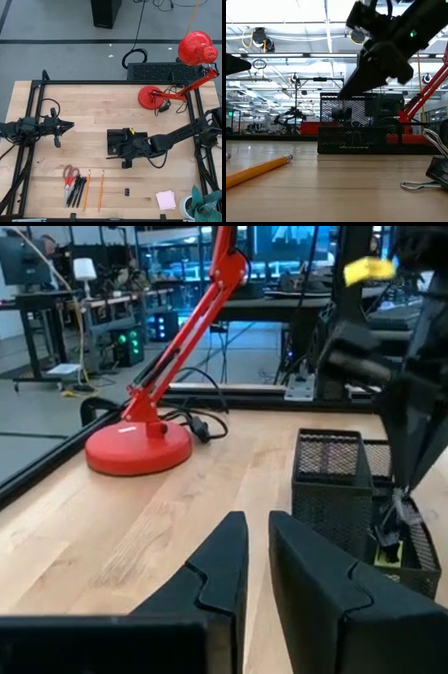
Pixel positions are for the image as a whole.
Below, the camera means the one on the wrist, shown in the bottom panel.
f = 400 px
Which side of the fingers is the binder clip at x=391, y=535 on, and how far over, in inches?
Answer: My estimate is 5.2 inches to the right.
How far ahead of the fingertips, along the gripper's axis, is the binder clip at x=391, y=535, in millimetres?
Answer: Around 192 millimetres forward.
